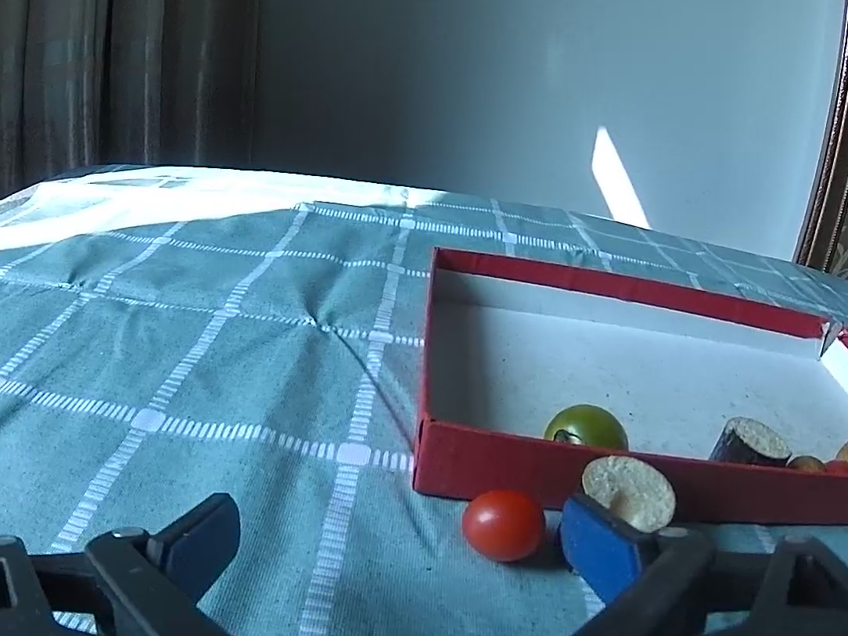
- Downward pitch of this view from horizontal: 25 deg
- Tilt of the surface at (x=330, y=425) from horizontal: 0 deg
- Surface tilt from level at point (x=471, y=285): 71 deg
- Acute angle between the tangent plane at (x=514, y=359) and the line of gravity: 89 deg
